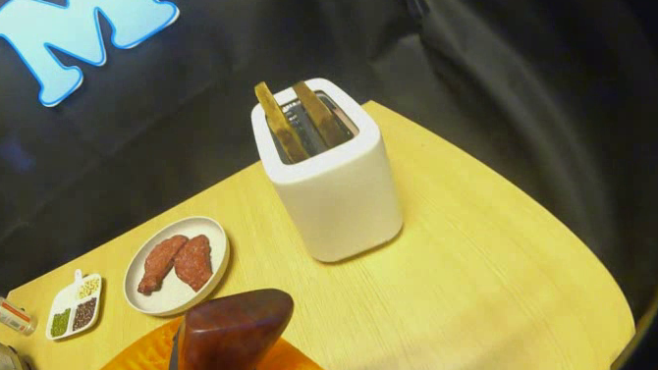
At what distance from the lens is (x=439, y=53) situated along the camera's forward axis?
2.290 feet

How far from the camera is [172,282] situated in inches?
16.72

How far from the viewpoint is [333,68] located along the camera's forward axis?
723 mm

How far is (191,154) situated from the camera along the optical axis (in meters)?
0.633

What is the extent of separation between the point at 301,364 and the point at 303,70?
697 millimetres

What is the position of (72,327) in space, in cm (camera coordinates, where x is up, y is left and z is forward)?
(-30.2, 42.5, 36.6)

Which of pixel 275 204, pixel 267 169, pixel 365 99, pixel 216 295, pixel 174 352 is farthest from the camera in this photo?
pixel 365 99

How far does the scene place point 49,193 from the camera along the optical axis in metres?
0.509

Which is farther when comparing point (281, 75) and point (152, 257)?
point (281, 75)

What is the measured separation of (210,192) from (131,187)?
195 mm

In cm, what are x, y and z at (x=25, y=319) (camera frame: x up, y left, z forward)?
(-34.6, 60.3, 37.3)

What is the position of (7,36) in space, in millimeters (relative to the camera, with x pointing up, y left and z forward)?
(376, 604, 315)

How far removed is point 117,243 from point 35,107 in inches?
15.68

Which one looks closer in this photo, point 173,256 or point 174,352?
point 174,352

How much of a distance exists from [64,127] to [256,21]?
1.625 feet

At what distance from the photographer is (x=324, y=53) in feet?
2.282

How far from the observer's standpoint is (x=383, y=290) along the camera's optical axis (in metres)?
0.330

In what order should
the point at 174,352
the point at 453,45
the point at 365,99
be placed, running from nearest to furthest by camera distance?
the point at 174,352 → the point at 453,45 → the point at 365,99

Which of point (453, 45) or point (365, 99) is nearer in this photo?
point (453, 45)

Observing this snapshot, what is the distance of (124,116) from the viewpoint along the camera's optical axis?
0.530 m

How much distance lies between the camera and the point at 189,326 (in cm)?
6.9

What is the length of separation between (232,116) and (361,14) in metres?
0.435

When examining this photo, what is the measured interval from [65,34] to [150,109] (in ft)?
0.886
